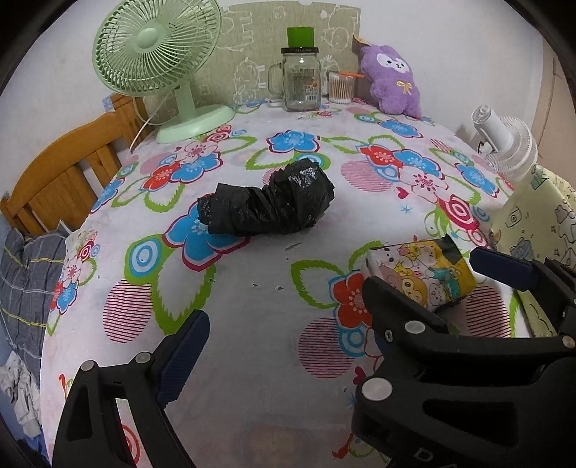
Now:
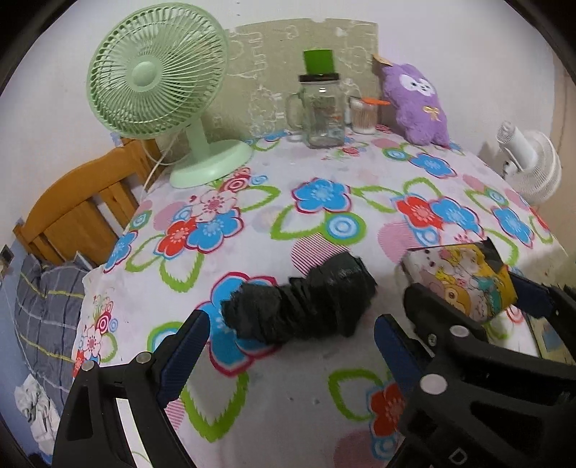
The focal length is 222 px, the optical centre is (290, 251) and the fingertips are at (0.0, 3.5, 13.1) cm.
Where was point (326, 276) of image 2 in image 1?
[289, 174]
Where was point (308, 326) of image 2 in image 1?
[273, 218]
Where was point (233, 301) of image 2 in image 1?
[208, 199]
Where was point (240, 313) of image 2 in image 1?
[213, 208]
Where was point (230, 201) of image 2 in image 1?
[211, 148]
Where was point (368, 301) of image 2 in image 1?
[327, 203]
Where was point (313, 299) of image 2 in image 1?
[278, 194]
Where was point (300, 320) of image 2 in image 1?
[266, 212]
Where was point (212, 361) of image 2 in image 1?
[184, 260]
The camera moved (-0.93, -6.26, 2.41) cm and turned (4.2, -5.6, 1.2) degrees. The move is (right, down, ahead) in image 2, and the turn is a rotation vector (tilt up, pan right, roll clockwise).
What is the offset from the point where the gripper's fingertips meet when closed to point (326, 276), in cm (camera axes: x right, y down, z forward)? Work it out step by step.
Same point in image 1: (289, 174)
Lens distortion: small
With the camera's turn undone = (289, 174) rotated by (-4.2, 5.6, -1.2) degrees = (309, 191)
Disparity in y = 191 − 276 = -85 px
Pixels from centre = 191 − 251 = -60 px
Depth = (focal length × move down − pixels from centre × move ahead) ÷ disparity = (222 × (-6.26) − (-60) × 2.41) ÷ (-85) = (-1389.72 − (-144.6)) ÷ (-85) = -1245.12 ÷ (-85) = 14.6 cm
Right of the camera = (x − centre x) × depth ÷ focal length = (326 − 290) × 14.6 ÷ 222 = 2.4 cm
Down from the camera = (y − centre y) × depth ÷ focal length = (276 − 251) × 14.6 ÷ 222 = 1.6 cm
From the fingertips = (right, down, depth) − fingertips = (2.4, 1.6, 14.6) − (0.0, 3.5, 13.1) = (2.4, -1.9, 1.5) cm
Is that point where the fingertips would close? no
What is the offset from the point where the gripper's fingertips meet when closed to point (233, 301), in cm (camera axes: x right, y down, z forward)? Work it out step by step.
Same point in image 1: (208, 199)
Lens distortion: too large to triangulate
Estimated depth ≈ 14.4 cm
Right of the camera ≈ -3.8 cm
Down from the camera ≈ 3.4 cm
From the fingertips = (right, down, depth) − fingertips = (-3.8, 3.4, 14.4) − (0.0, 3.5, 13.1) = (-3.8, -0.1, 1.3) cm
Is that point where the fingertips would close? maybe
